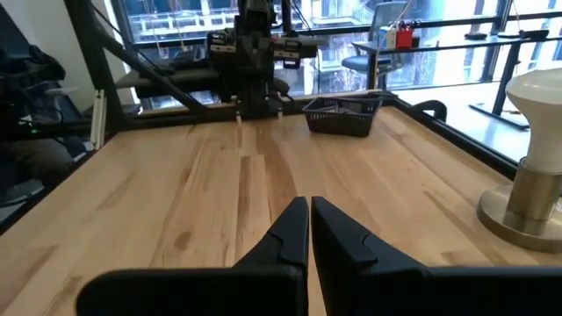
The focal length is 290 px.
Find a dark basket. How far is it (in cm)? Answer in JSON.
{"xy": [343, 114], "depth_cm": 59.0}
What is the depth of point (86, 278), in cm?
30.2
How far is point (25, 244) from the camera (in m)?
0.357
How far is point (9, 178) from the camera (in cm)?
69.4
